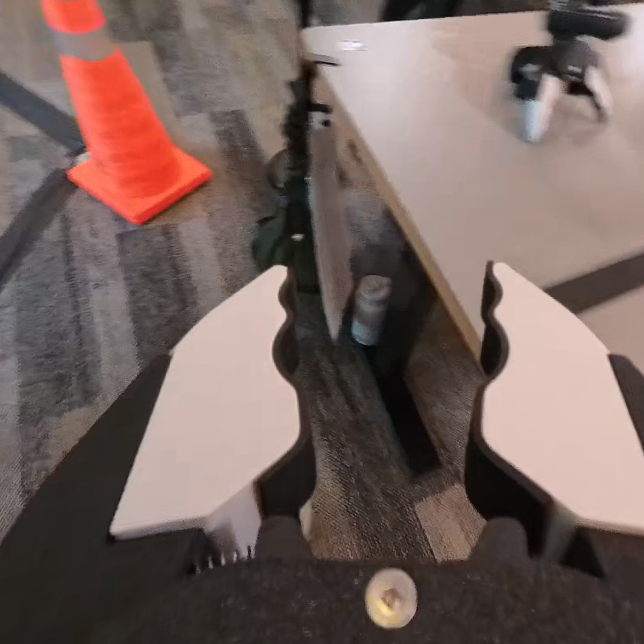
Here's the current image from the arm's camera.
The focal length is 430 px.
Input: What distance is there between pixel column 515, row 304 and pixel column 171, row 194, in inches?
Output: Pixel column 515, row 304 and pixel column 171, row 194 are 56.9 inches apart.
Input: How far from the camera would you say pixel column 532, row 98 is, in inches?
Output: From the viewpoint of this photo, pixel column 532, row 98 is 22.6 inches away.
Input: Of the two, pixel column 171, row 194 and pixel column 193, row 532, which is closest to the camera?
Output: Of pixel column 171, row 194 and pixel column 193, row 532, the camera is closer to pixel column 193, row 532.
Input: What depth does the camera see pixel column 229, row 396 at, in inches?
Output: The z-distance from the camera to pixel column 229, row 396 is 3.4 inches.
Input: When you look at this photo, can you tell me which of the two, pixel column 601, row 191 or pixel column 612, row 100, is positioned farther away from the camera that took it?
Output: Between pixel column 601, row 191 and pixel column 612, row 100, the one lying at greater depth is pixel column 612, row 100.
